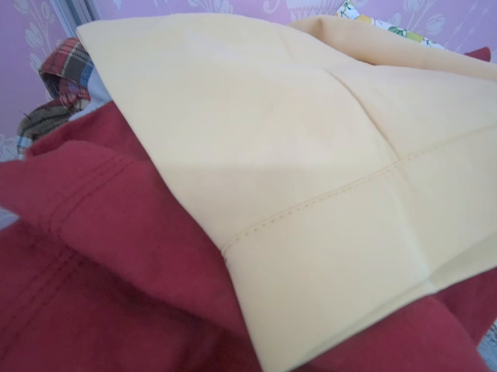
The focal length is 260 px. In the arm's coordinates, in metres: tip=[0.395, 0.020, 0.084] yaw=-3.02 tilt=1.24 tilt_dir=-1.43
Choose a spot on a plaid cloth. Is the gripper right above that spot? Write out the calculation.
Plaid cloth: at (66, 70)
Going straight down, the gripper lands at: (256, 351)
Gap right in the picture ≈ -0.141 m
Gap up in the picture ≈ 0.171 m
Picture right, in the arm's axes = (cos(yaw), sin(yaw)) = (cos(-3.02), sin(-3.02)) = (-0.993, -0.121)
Picture up, in the arm's axes = (-sin(yaw), cos(yaw)) = (0.121, -0.993)
Move = gap right × picture right + gap up × picture up = -0.141 × (-0.993, -0.121) + 0.171 × (0.121, -0.993) = (0.161, -0.153) m
Goal = tip + move = (0.395, 0.020) + (0.161, -0.153) = (0.556, -0.133) m
Distance to move = √(0.161² + (-0.153)²) = 0.222 m
Lined up (within 0.02 m)? 0.222 ≥ 0.02, so no
